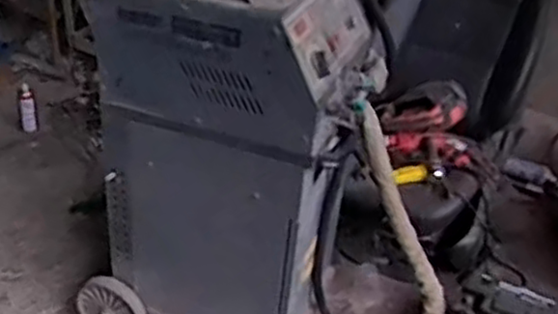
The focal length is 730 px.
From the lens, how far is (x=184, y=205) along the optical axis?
1679 mm

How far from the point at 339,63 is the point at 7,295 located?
4.062 feet

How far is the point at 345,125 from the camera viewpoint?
1584 millimetres

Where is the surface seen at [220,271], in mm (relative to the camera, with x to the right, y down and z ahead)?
(-141, 275, 1747)

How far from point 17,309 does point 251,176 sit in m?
0.961

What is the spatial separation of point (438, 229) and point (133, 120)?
103.6 cm

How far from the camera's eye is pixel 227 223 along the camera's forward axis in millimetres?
1664

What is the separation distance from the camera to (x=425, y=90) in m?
2.295

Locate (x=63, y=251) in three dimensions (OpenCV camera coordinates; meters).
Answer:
(-0.707, 0.308, 2.323)

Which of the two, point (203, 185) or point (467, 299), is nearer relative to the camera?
point (203, 185)

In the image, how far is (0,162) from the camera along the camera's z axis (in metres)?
2.680

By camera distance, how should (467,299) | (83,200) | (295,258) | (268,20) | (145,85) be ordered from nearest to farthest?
(268,20) → (145,85) → (295,258) → (467,299) → (83,200)

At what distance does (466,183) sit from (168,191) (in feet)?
3.152

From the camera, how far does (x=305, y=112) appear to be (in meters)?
1.424

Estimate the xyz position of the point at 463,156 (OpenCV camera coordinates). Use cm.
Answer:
(55.1, 0.1, 228.1)

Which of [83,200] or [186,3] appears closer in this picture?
[186,3]

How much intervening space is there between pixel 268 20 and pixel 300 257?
1.945ft

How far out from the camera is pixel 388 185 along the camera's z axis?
176.7cm

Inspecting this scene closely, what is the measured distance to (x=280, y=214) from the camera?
1.574m

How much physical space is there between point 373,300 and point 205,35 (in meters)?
1.083

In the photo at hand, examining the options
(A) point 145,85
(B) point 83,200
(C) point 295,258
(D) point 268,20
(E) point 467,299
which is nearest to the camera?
(D) point 268,20

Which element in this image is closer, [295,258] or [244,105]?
[244,105]

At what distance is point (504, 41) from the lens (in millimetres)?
2512
